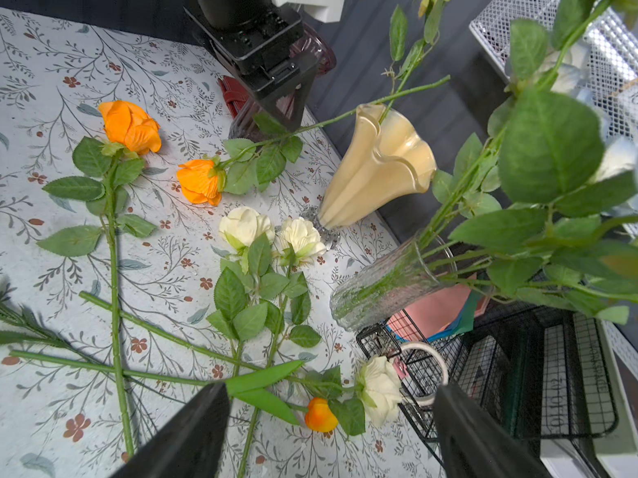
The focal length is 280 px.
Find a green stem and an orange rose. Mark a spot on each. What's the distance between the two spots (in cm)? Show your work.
Green stem: pixel (115, 159), depth ≈ 35.2 cm
Orange rose: pixel (132, 128), depth ≈ 36.2 cm
Difference in the image plane ≈ 4.3 cm
Depth difference = 36.2 − 35.2 = 1.0 cm
Distance = √(difference in the image plane² + depth difference²) = √(4.3² + 1.0²) = 4.4 cm
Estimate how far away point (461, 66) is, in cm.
51.6
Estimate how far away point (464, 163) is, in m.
0.354
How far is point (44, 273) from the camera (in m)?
0.278
